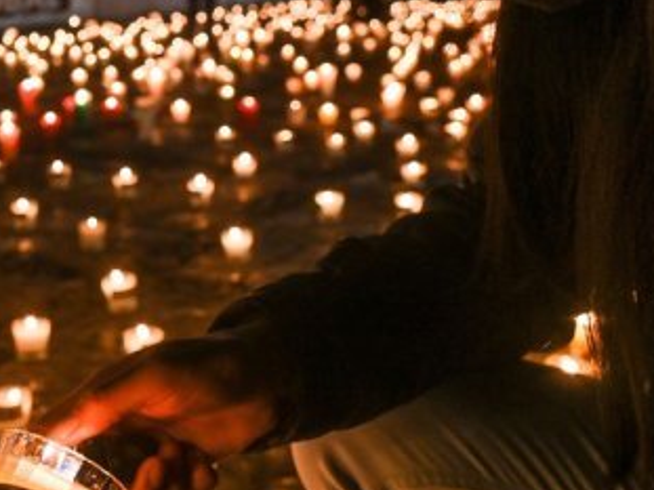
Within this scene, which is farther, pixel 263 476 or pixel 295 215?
pixel 295 215

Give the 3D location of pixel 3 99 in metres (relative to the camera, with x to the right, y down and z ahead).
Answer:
(-2.60, -1.16, 8.40)

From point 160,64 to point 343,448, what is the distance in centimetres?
807

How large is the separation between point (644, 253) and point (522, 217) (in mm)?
604

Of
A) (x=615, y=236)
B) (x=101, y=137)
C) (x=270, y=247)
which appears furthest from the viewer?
(x=101, y=137)

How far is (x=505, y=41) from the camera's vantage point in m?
1.77

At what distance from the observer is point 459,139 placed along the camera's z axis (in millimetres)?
7271

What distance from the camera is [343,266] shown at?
1.84 meters

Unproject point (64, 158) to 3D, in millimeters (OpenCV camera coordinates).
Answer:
(-1576, -515, 6344)

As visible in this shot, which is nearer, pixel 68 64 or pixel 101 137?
pixel 101 137

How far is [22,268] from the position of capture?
4.33 meters

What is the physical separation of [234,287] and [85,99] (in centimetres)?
407

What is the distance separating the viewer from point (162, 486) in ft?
4.97

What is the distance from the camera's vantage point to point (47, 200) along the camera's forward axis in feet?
17.6

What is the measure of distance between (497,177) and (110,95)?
23.4 feet

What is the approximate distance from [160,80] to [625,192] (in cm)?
770

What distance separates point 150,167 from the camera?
20.3 feet

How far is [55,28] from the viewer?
14301 millimetres

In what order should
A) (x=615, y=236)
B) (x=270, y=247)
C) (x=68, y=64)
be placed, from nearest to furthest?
(x=615, y=236), (x=270, y=247), (x=68, y=64)

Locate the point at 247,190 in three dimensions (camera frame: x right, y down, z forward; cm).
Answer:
(-43, -29, 575)

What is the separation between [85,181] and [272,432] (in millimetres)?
4315

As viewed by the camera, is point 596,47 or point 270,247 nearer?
point 596,47

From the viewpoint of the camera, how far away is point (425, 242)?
1.92 m
